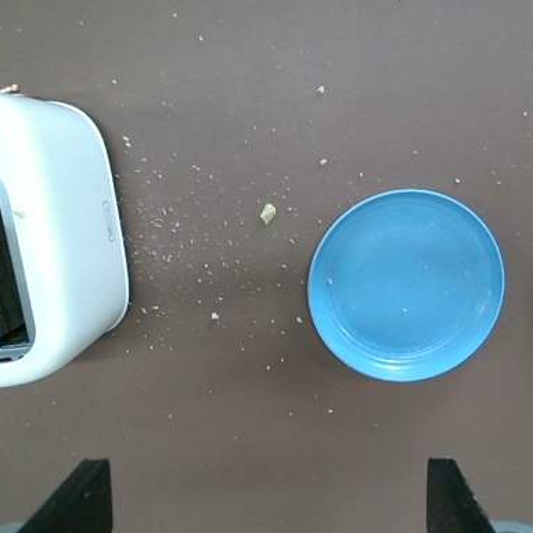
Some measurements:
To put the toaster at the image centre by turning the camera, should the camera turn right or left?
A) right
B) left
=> B)
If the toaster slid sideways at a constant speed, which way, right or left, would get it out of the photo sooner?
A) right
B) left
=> B)
